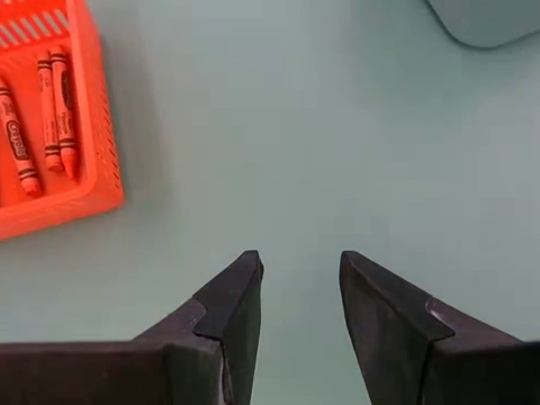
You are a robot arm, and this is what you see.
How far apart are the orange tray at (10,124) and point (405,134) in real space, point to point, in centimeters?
About 24.4 centimeters.
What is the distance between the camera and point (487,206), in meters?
The depth is 0.203 meters.
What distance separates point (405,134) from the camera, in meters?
0.220 meters.
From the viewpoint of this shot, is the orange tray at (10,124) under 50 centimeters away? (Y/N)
Y
